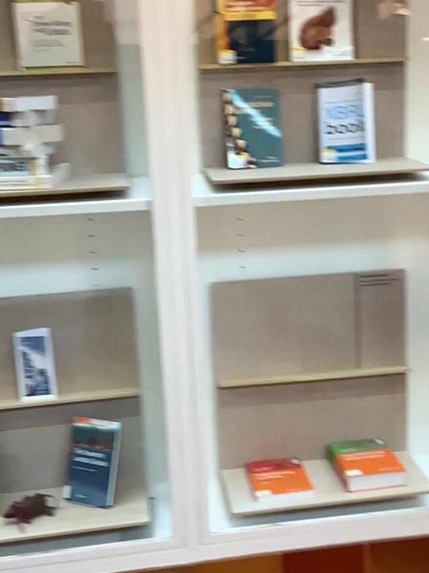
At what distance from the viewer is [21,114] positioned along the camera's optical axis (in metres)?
2.58

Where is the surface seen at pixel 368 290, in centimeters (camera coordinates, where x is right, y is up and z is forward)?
(47, -1, 300)

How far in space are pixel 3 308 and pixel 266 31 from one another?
1.10m

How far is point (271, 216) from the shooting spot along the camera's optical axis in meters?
2.93

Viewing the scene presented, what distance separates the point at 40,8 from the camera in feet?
8.65

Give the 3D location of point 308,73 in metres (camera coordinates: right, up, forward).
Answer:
(0.27, 0.61, 2.78)

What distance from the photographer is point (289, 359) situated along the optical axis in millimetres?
3028

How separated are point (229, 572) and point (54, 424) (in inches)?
27.2

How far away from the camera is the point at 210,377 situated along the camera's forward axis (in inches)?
118

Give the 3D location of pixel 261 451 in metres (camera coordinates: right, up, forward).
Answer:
(0.15, -0.52, 3.08)

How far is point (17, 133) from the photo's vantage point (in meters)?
2.54

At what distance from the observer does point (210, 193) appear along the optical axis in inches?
103

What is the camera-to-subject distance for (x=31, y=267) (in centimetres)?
289

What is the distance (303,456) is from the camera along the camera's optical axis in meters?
3.07
